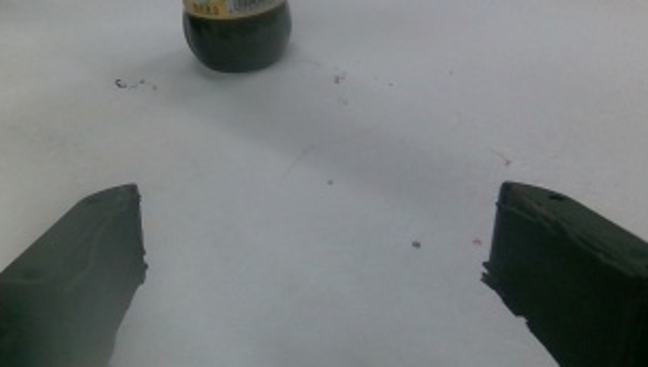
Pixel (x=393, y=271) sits 16.9 cm from the camera.
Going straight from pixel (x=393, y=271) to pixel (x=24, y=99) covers 23.7 cm.
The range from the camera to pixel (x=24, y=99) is 26.0 cm.
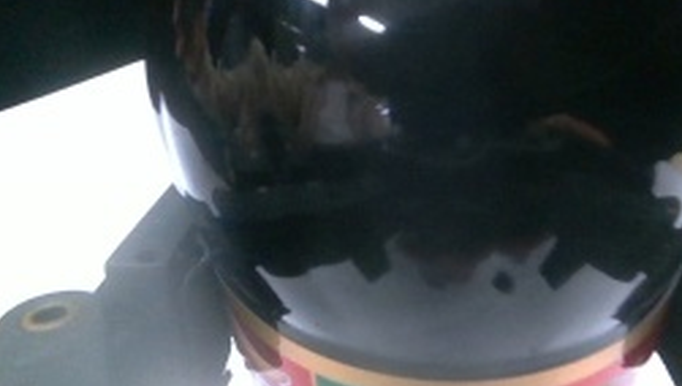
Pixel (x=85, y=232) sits 29.8 cm from the camera.
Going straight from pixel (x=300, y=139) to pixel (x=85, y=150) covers 34.9 cm.
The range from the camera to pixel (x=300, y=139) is 5.2 cm.
